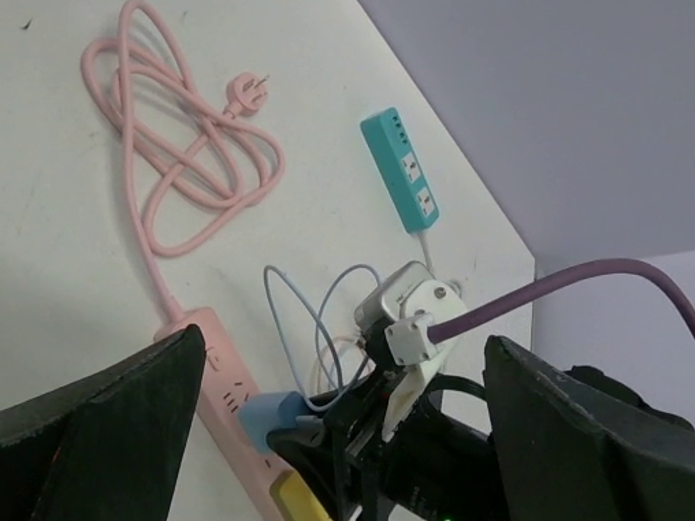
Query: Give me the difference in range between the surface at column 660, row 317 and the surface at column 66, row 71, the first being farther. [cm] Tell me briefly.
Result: Around 55.8 cm, I think.
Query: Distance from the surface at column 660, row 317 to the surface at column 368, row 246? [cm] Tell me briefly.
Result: Somewhere around 63.7 cm.
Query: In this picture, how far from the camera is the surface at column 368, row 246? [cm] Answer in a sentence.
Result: The surface at column 368, row 246 sits about 64.2 cm away.
